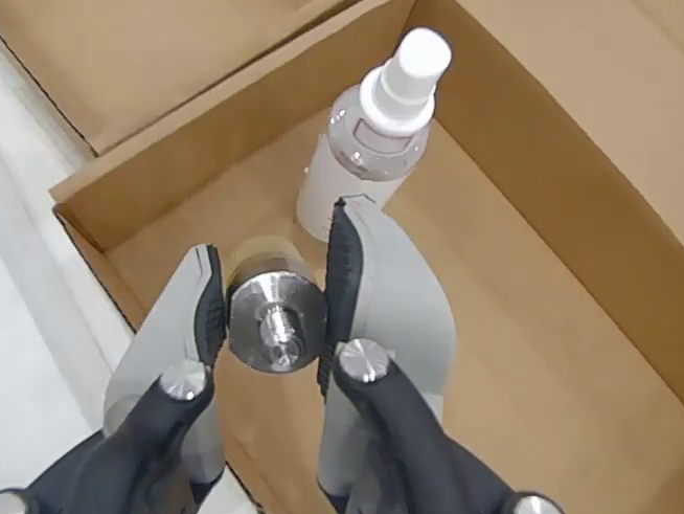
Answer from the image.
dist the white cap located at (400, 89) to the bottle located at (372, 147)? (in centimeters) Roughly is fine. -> about 3 centimeters
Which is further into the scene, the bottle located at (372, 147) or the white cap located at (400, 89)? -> the bottle
